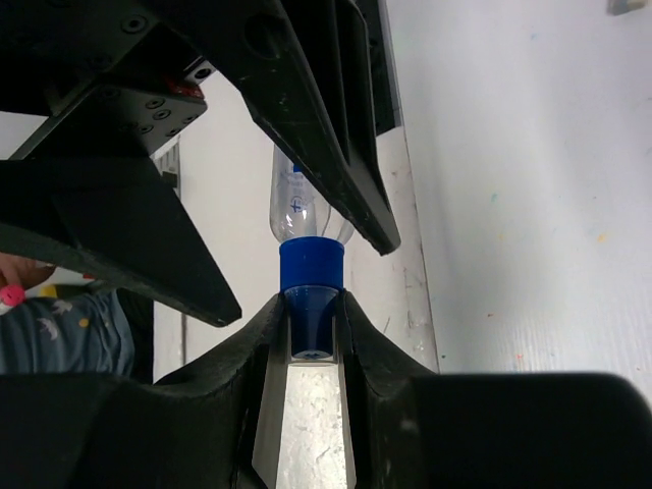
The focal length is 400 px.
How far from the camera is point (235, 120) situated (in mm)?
647

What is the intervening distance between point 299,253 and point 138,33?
0.254 feet

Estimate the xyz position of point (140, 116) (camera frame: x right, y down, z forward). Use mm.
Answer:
(-62, -43, 132)

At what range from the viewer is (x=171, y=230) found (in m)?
0.160

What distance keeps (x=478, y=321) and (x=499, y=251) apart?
61mm

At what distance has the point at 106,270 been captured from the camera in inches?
5.23

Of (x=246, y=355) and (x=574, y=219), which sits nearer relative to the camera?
(x=246, y=355)

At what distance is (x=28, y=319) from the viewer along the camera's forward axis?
936mm

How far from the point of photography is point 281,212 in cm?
14.7

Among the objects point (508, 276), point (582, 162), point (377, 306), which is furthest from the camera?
point (377, 306)

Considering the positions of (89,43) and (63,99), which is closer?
(89,43)

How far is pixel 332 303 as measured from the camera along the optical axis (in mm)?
134

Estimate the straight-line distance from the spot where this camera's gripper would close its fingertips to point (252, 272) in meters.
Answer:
0.434

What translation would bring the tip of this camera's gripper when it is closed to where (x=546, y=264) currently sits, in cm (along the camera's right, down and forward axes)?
(17.2, -0.6, 15.5)

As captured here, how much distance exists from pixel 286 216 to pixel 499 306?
0.245m

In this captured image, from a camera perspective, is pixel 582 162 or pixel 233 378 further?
pixel 582 162

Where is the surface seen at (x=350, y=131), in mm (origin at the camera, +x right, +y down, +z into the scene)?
(8, -38, 133)

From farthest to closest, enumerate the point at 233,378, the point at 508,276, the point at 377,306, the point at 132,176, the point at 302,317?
1. the point at 377,306
2. the point at 508,276
3. the point at 132,176
4. the point at 302,317
5. the point at 233,378

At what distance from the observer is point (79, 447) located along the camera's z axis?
0.031 meters

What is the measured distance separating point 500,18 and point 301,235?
0.327m

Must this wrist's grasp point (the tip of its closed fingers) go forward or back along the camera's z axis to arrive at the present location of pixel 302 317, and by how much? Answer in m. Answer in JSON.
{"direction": "back", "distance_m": 0.035}

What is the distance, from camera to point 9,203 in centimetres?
11.2

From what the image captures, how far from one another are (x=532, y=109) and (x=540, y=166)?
0.159ft

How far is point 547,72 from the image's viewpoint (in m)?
0.317

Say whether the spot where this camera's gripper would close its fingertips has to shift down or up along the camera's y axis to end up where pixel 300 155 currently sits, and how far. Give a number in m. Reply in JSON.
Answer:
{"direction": "up", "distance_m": 0.043}

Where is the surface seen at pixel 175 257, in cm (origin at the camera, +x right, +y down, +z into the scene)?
(-5.9, 0.4, 15.5)

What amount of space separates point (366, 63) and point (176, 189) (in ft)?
2.302
